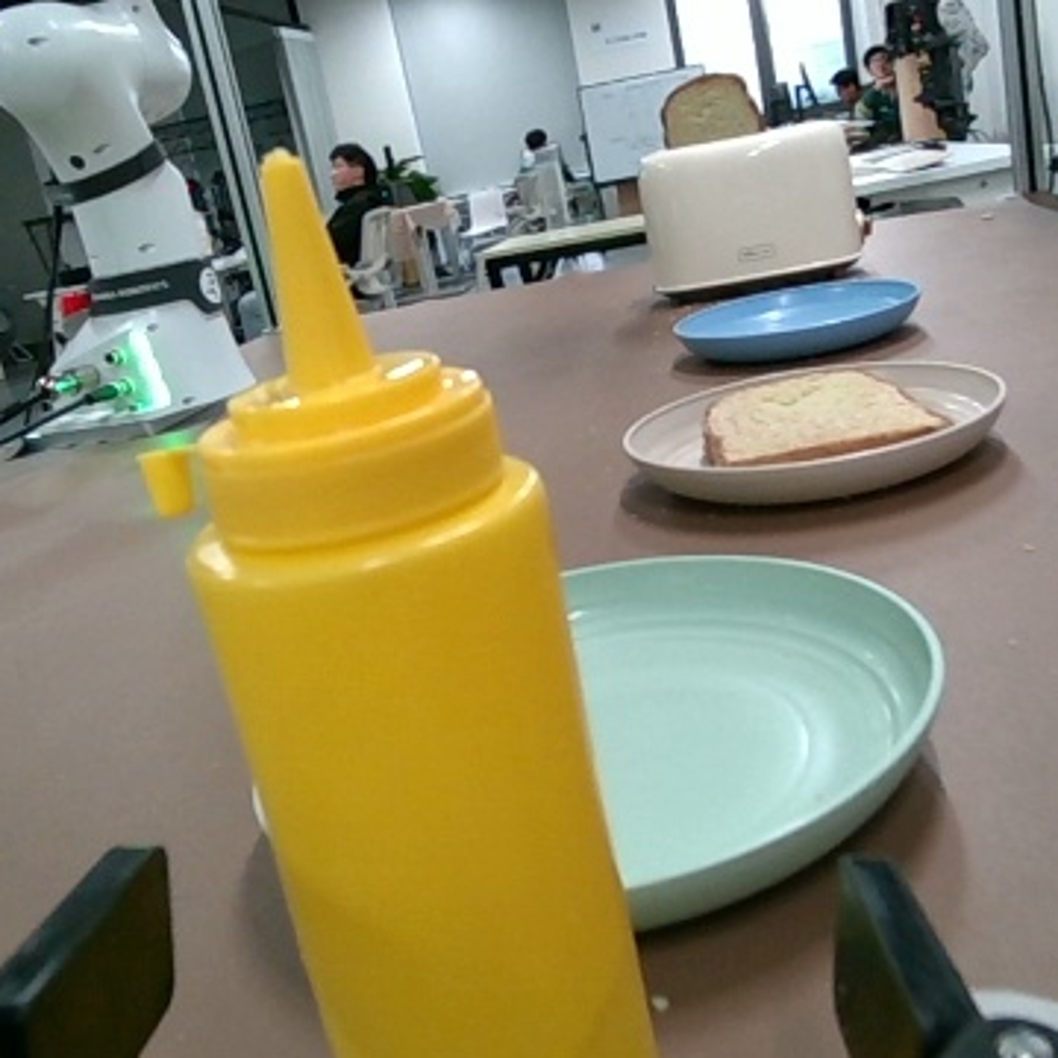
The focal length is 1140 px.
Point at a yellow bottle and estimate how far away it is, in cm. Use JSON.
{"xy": [377, 577], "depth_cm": 13.1}
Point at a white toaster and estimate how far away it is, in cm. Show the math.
Location: (753, 210)
Edges: (648, 227), (851, 193)
Size in the image = √((851 - 648)² + (227 - 193)²) = 206 px
True size ≈ 22.0 cm
Depth = focal length · true size / size in the image = 1140 · 22.0 / 206 = 121.7 cm
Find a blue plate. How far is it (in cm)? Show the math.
Location: (821, 330)
Edges: (685, 343), (914, 301)
Size in the image = √((914 - 685)² + (343 - 301)²) = 233 px
True size ≈ 17.3 cm
Depth = focal length · true size / size in the image = 1140 · 17.3 / 233 = 84.6 cm
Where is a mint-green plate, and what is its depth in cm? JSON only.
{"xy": [762, 695], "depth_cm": 35.5}
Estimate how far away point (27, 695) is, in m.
0.481
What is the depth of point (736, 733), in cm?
33.6
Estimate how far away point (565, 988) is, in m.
0.152
